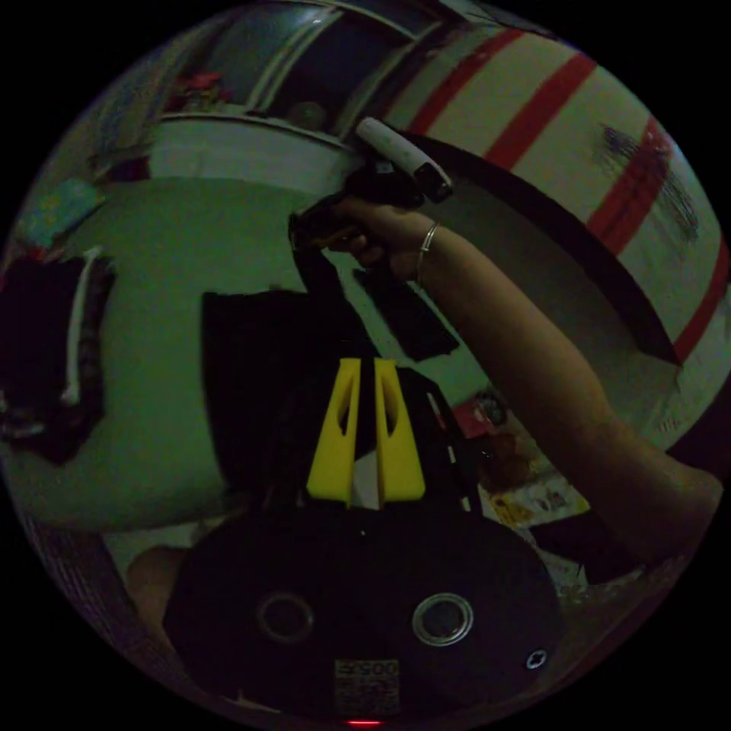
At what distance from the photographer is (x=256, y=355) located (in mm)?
412
